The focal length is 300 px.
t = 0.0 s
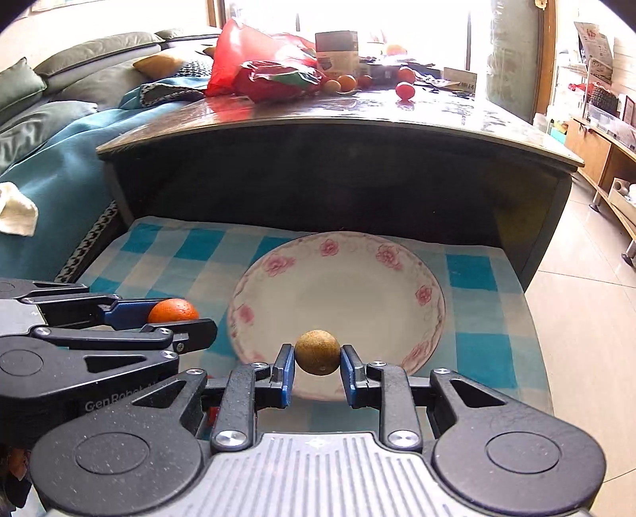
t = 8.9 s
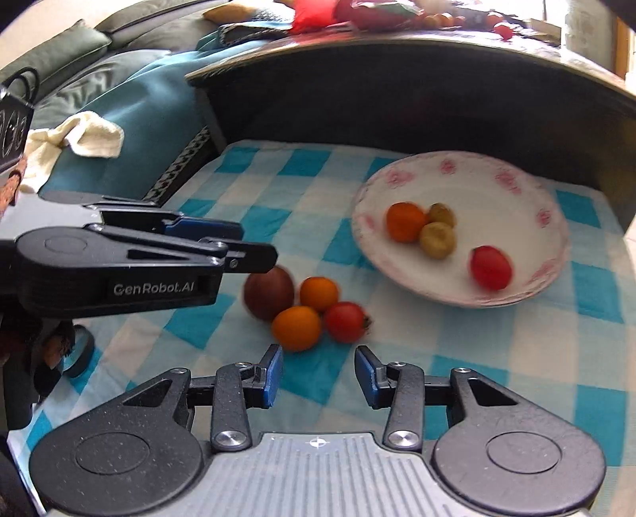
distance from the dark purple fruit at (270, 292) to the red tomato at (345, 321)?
My estimate is 5.7 centimeters.

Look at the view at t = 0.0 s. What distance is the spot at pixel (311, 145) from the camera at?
The spot at pixel (311, 145) sits about 28.1 centimeters away.

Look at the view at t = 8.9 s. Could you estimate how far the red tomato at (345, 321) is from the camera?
It's 19.1 centimeters away.

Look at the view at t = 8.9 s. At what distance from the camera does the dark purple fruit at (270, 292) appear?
Looks like 20.6 centimeters.

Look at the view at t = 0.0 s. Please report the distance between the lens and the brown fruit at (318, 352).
Roughly 13.2 centimeters from the viewpoint.

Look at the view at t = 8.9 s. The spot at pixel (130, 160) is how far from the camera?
Looks like 30.5 centimeters.

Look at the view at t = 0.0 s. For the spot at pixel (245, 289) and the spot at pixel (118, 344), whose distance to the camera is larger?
The more distant is the spot at pixel (245, 289).

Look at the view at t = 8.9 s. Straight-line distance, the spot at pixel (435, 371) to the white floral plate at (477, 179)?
About 19.3 centimeters, straight-line.

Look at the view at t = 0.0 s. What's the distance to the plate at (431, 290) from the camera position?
The depth is 24.3 centimeters.

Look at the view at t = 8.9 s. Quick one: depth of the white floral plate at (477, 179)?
24.9 centimeters, roughly.

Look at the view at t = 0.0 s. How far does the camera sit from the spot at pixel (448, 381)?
I'd estimate 8.0 centimeters.

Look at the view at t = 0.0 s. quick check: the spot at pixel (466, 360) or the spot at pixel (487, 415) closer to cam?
That would be the spot at pixel (487, 415).

